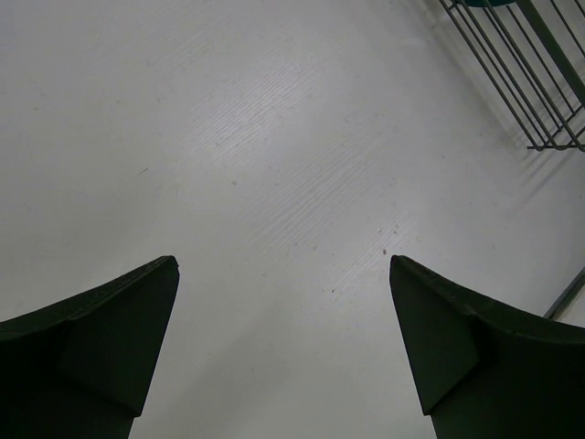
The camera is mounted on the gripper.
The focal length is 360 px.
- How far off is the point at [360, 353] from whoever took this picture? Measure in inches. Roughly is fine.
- 15 in
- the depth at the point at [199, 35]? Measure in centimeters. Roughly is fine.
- 33 cm
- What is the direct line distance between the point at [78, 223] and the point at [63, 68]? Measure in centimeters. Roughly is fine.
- 13 cm
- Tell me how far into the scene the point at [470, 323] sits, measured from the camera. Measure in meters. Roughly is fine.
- 0.08 m
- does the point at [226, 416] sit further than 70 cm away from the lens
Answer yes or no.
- No
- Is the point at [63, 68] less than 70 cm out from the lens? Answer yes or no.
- Yes
